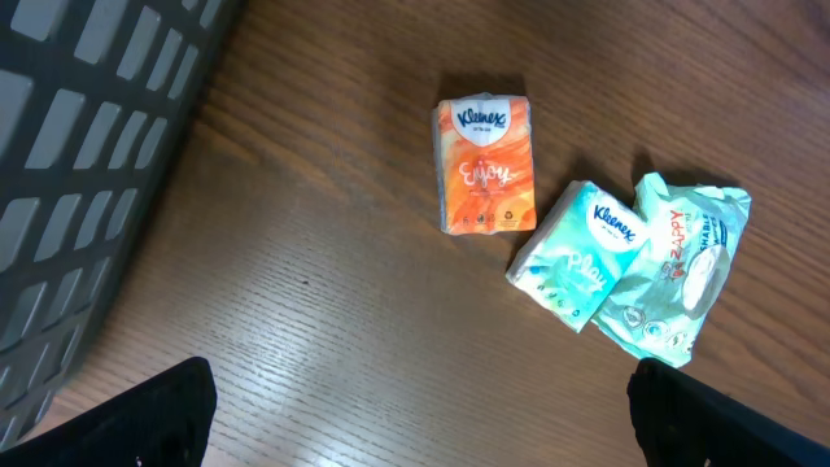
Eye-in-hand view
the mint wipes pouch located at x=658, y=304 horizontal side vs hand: Right.
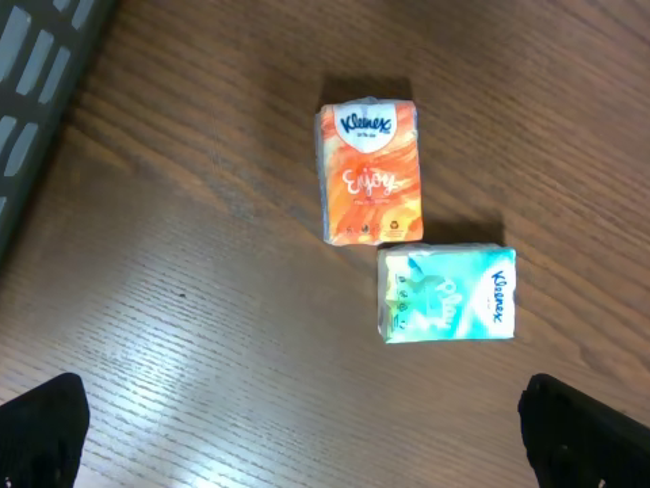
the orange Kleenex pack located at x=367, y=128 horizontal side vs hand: Right.
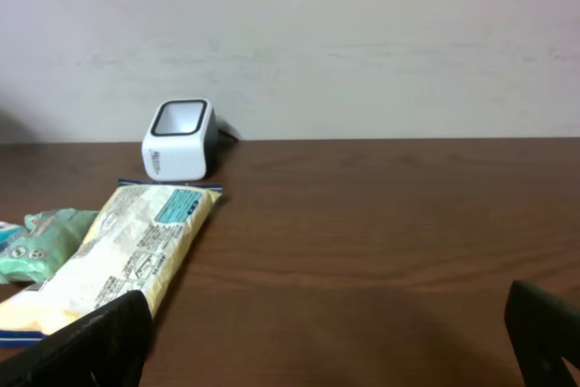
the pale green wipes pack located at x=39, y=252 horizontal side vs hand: Left.
